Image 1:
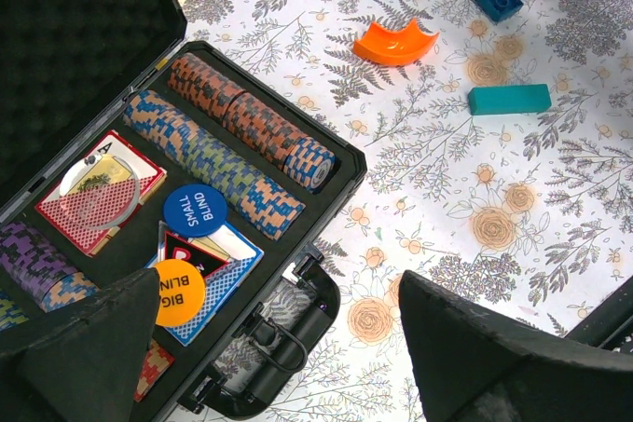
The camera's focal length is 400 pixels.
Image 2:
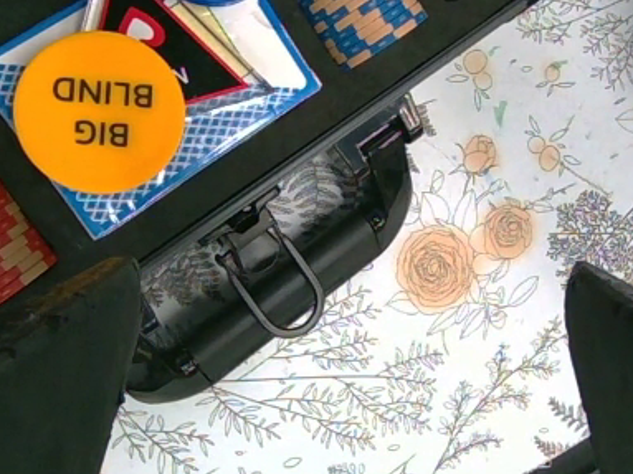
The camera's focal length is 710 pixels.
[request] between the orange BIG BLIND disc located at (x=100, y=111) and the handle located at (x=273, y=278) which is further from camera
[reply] the handle
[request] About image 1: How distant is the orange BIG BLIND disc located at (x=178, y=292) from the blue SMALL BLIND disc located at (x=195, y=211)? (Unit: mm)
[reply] 64 mm
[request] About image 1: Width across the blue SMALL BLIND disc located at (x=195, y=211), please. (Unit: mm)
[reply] 48 mm
